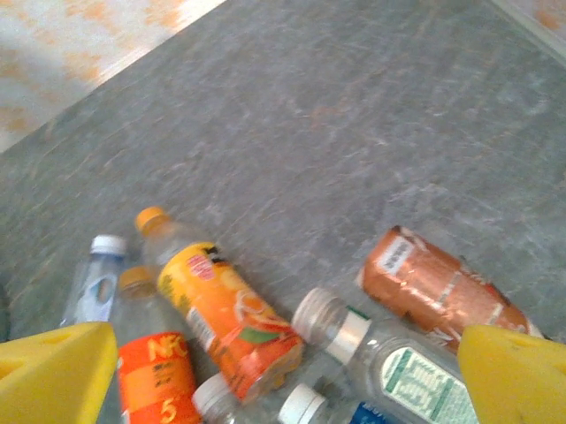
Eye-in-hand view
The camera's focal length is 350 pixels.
For the quickest grab of the white cap located at (104, 243), should the gripper parked at the right or left edge of the picture be used?
left

Scanning this photo from top to bottom, which of the orange juice bottle located at (254, 346) or the white cap located at (104, 243) do you reach last?
the orange juice bottle

The arm nudges the white cap located at (104, 243) directly toward the orange juice bottle located at (254, 346). In which image direction does the white cap located at (104, 243) move, left or right?
right

